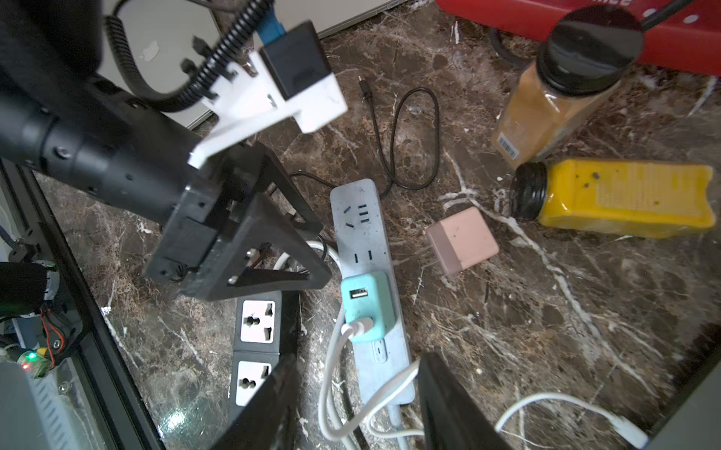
pixel x=209, y=359 depth estimate (cm) = 27.3
grey power strip pixel = x=359, y=217
depth order pixel x=507, y=182 vs pixel x=167, y=359 - farther = pixel x=167, y=359
